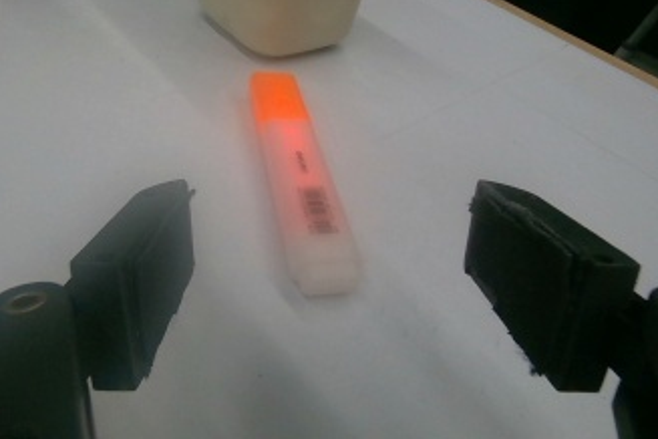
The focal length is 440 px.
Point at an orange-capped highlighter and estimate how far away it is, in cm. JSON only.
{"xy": [322, 262], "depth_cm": 14.5}
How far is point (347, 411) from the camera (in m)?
0.127
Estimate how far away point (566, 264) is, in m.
0.069
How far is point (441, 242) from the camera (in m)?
0.183
